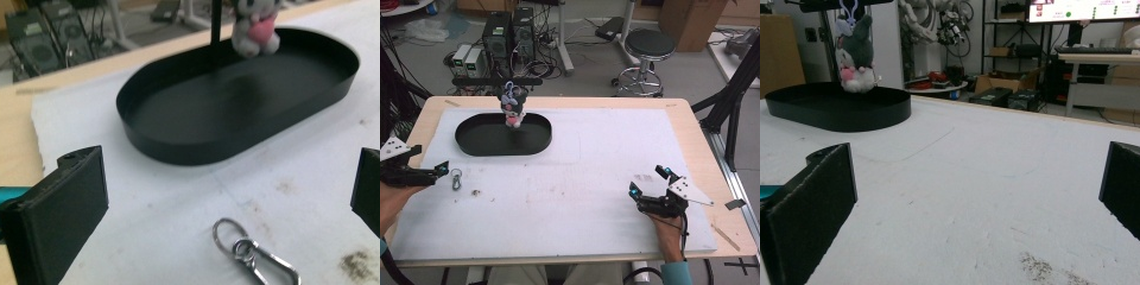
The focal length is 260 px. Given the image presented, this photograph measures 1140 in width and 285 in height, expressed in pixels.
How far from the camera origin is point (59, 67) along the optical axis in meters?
1.33

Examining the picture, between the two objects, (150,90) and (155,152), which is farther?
(150,90)

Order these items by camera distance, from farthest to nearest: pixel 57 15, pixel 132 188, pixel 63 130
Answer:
pixel 57 15, pixel 63 130, pixel 132 188

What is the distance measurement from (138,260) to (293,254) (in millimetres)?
110

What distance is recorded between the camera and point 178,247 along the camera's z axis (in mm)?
187

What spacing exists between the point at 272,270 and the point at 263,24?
0.799 feet

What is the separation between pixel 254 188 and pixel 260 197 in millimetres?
10

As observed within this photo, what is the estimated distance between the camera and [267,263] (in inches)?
6.87

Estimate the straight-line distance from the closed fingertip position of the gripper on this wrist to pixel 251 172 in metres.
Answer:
0.12

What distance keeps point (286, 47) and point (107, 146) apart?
0.952ft

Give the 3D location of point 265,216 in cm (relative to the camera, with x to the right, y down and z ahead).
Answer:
(5.9, 5.8, 19.8)

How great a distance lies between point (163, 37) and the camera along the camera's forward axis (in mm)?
1913

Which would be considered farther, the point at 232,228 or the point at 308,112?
the point at 308,112

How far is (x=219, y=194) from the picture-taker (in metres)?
0.21

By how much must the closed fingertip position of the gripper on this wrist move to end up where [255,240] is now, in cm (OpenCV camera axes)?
(3.3, 6.5, 7.3)

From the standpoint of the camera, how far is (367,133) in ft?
0.82

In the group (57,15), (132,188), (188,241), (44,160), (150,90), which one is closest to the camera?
(188,241)

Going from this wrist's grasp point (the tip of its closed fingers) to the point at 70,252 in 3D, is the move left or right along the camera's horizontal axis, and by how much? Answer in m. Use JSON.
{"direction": "left", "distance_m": 0.047}

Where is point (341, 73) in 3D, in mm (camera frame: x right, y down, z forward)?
(197, -91, 324)

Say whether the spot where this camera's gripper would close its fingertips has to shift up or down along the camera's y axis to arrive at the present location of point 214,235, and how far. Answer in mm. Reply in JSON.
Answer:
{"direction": "down", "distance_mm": 62}

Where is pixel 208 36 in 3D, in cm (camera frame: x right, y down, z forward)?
(3.4, -19.4, 46.9)

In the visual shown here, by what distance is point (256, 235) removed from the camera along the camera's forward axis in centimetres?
18.9

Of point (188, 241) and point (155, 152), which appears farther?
point (155, 152)

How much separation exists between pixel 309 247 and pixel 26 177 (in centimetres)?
26.0

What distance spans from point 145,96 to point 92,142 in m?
0.08

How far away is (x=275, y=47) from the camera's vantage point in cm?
30.2

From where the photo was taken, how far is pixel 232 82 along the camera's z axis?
0.33 meters
